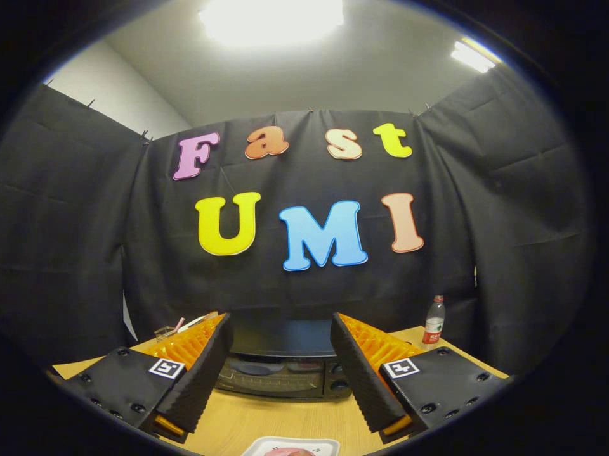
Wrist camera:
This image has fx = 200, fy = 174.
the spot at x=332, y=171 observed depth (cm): 90
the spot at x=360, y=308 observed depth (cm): 74
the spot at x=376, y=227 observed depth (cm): 83
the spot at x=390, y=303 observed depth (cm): 75
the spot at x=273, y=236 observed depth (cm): 82
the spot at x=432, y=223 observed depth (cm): 80
